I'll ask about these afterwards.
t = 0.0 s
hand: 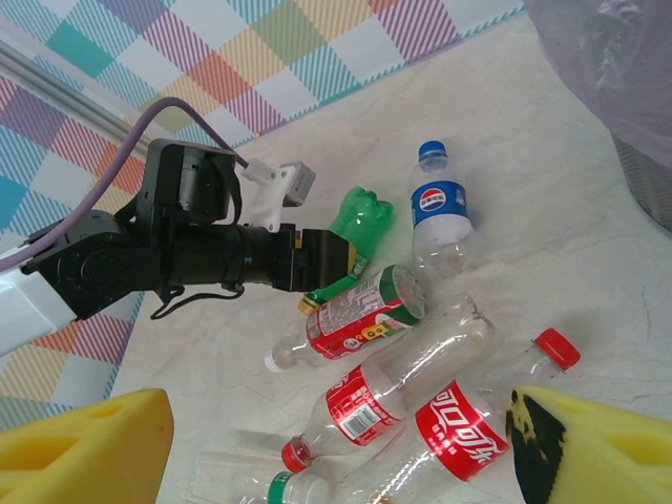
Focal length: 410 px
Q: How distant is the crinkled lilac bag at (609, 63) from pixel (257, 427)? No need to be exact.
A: ~49 cm
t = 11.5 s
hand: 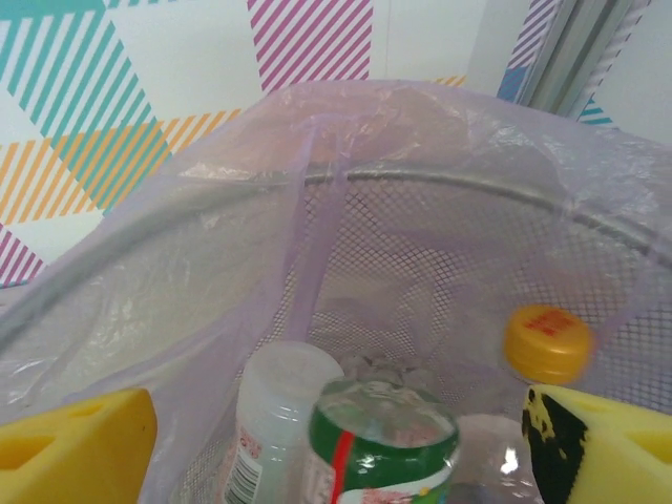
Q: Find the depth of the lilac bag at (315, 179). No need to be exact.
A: ~13 cm
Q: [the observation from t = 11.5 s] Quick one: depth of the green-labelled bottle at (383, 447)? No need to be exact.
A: ~15 cm
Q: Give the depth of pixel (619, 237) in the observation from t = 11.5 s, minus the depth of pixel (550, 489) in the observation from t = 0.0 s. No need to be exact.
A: 5 cm
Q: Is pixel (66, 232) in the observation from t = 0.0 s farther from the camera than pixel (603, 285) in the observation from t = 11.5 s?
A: yep
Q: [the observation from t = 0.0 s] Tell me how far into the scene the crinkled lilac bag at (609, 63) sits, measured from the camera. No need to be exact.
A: ~15 cm
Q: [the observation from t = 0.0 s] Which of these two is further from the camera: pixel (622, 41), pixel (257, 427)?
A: pixel (257, 427)
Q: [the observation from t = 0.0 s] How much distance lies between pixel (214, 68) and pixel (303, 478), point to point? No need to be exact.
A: ~65 cm
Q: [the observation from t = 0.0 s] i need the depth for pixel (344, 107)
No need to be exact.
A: ~67 cm
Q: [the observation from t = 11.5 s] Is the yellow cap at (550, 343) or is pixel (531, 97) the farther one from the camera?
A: pixel (531, 97)
